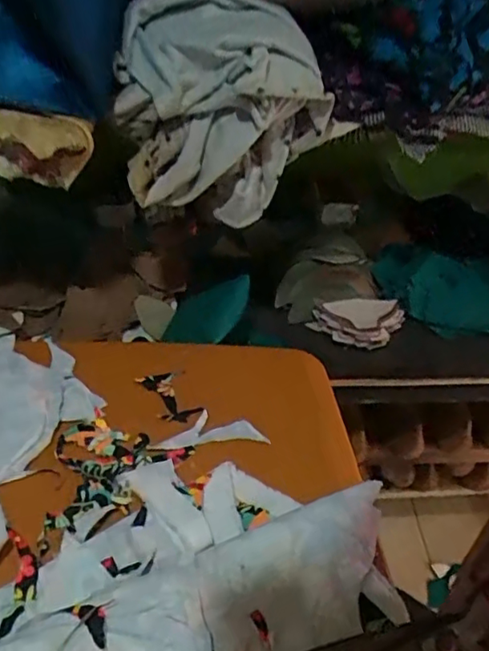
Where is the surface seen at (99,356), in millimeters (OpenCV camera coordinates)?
(-129, 28, 523)

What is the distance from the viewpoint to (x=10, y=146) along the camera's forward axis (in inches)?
19.90

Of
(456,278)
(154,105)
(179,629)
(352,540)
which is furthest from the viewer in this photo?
(456,278)

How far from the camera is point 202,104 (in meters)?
0.503

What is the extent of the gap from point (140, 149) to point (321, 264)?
0.282 metres

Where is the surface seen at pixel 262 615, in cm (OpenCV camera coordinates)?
(1.0, 16.4, 33.3)

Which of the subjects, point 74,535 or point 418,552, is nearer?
point 74,535

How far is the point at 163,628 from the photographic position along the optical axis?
0.324 m

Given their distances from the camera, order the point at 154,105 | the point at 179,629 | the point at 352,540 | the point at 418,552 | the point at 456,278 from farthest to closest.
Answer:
1. the point at 418,552
2. the point at 456,278
3. the point at 154,105
4. the point at 352,540
5. the point at 179,629

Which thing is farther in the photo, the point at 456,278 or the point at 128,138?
the point at 456,278

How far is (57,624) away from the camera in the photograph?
311 mm

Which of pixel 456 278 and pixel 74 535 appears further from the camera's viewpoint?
pixel 456 278

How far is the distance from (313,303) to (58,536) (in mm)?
442

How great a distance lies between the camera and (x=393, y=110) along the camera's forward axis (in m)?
0.540

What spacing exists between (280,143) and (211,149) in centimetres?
6.5

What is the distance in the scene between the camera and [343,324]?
26.58 inches

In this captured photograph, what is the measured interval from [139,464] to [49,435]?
7.6cm

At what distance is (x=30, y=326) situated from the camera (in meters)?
0.694

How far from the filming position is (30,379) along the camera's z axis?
488 mm

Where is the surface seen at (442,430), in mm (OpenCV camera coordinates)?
(280, 149, 842)

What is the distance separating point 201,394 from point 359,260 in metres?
0.320

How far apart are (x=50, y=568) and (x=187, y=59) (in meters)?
0.400

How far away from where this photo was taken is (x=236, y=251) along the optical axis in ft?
2.766
